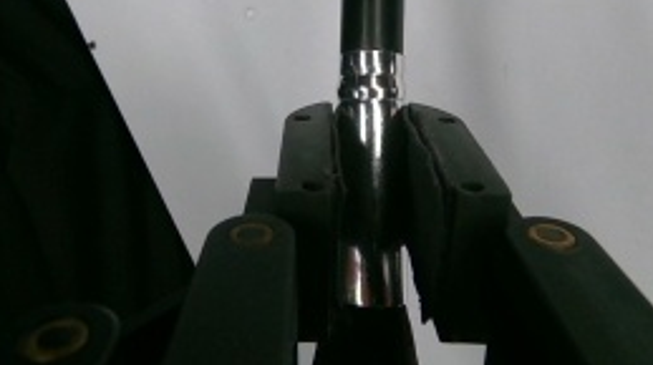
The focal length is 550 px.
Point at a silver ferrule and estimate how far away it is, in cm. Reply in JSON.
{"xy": [369, 89], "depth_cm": 8.5}
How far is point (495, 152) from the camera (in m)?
0.187
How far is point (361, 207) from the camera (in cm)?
8.7
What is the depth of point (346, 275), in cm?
9.0
